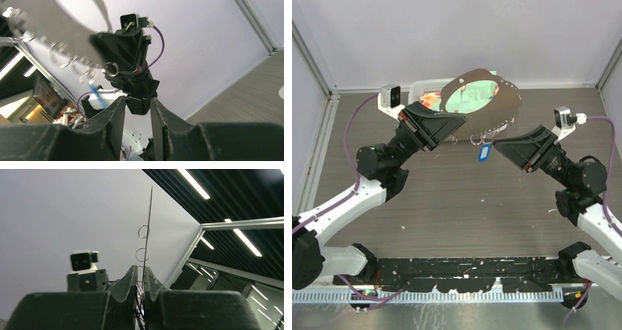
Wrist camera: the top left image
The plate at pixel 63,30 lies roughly 10.5 cm from the fingertips.
